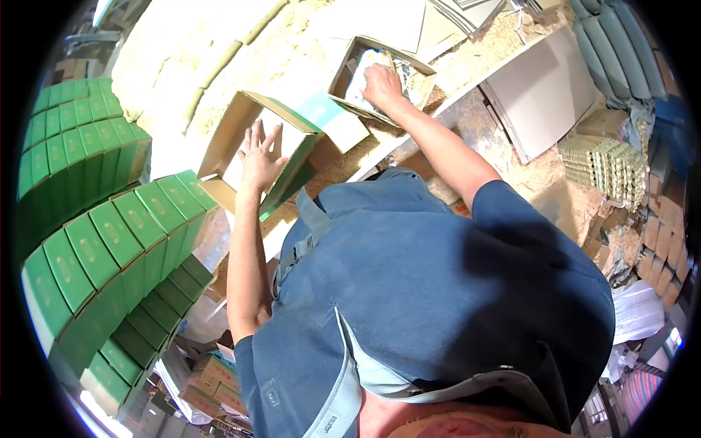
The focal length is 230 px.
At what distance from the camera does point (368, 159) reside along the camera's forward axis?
0.685 meters

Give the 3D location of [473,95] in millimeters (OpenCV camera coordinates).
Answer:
(693, -743, 1100)

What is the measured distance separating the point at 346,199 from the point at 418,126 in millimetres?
211

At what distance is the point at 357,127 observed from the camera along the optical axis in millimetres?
553

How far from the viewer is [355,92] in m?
0.509

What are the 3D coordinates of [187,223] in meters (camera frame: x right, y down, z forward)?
(-0.477, 0.020, 0.486)

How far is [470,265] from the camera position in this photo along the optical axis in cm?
15.1

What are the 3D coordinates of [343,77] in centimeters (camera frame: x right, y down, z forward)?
(-4.2, -35.2, 48.9)

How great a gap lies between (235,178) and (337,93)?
330 millimetres

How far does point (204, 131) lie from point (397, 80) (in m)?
0.600

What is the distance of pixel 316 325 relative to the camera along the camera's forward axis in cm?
18.1

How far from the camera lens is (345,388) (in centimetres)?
11.8

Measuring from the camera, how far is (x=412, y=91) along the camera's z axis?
0.510 metres

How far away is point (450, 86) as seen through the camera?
0.539 metres

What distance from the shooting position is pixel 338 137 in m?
0.571
